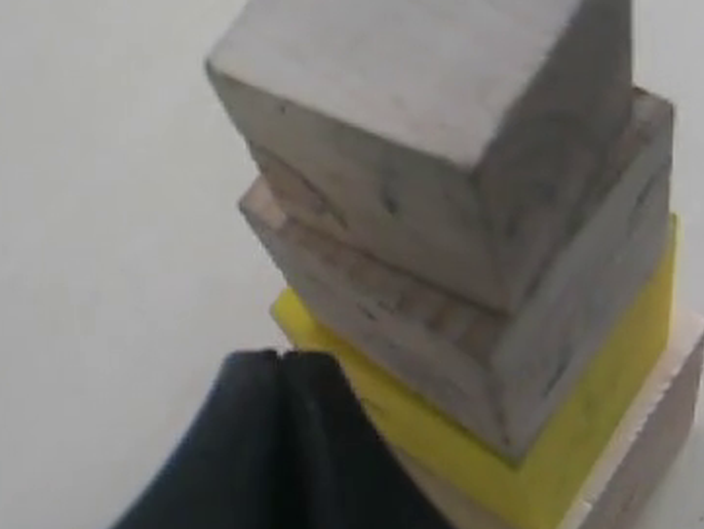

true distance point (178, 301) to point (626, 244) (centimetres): 24.1
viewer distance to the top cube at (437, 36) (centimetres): 11.1
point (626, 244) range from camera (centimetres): 15.9
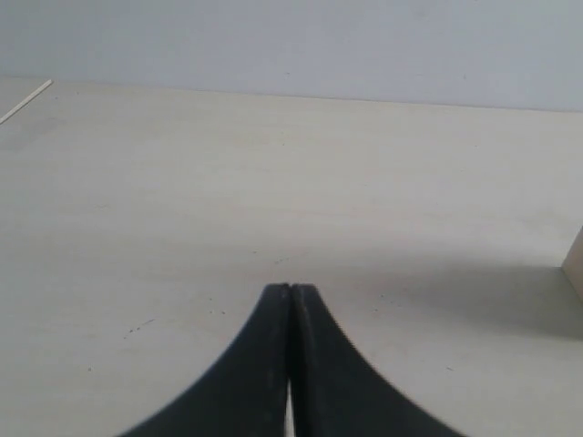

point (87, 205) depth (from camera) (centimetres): 43.1
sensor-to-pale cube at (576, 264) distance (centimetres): 37.6
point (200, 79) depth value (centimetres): 64.9
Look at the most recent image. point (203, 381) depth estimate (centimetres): 7.3
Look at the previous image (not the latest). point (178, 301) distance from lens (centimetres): 37.3
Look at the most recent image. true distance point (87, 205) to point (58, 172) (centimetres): 7.4
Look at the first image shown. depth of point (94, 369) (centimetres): 36.7
